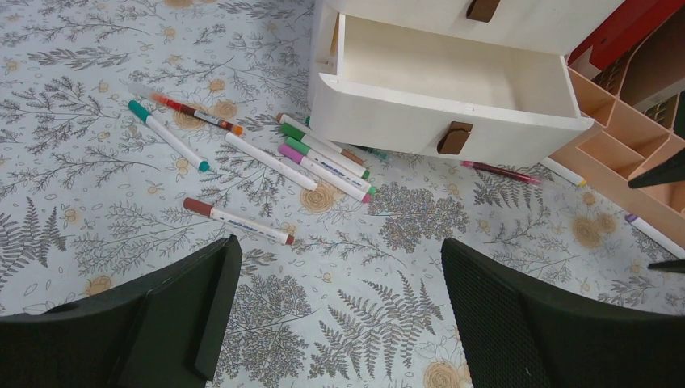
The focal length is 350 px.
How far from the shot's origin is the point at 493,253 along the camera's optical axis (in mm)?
426

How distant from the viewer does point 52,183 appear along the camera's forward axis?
1.168 ft

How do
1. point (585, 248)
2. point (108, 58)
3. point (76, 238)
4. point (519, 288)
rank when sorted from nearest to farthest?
point (519, 288)
point (76, 238)
point (108, 58)
point (585, 248)

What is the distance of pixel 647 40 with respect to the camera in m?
0.48

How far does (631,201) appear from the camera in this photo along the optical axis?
479 mm

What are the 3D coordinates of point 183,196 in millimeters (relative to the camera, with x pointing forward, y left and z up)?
(378, 175, 2)

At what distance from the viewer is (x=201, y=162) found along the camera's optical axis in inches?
15.24

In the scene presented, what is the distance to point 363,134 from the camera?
13.24 inches

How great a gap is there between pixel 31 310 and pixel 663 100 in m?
0.74

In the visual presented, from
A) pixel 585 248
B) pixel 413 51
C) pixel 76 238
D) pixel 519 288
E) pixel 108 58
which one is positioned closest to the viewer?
pixel 519 288

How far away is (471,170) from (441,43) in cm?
16.8

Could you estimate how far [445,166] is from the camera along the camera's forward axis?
1.518 feet

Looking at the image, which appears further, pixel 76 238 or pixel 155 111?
pixel 155 111

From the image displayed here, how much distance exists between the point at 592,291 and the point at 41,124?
678 millimetres

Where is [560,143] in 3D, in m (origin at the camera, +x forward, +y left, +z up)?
(0.348, -0.218, 0.055)

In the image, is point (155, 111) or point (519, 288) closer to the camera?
point (519, 288)

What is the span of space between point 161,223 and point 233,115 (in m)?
0.15

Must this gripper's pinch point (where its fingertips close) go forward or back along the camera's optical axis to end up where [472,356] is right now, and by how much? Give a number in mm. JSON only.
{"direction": "back", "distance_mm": 35}

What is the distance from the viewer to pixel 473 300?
11.2 centimetres

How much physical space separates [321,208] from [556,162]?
13.83 inches

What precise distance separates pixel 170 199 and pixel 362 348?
257 mm

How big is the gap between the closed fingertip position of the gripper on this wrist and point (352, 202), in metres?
0.27

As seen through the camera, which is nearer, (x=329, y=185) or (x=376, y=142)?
(x=376, y=142)

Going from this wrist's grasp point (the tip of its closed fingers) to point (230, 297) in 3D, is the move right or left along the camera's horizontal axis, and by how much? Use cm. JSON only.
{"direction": "left", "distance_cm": 4.3}

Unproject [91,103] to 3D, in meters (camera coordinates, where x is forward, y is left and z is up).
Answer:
(0.399, 0.293, 0.109)

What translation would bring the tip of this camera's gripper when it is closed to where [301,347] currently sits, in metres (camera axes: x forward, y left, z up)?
(0.193, 0.040, -0.129)

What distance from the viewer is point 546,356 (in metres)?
0.07
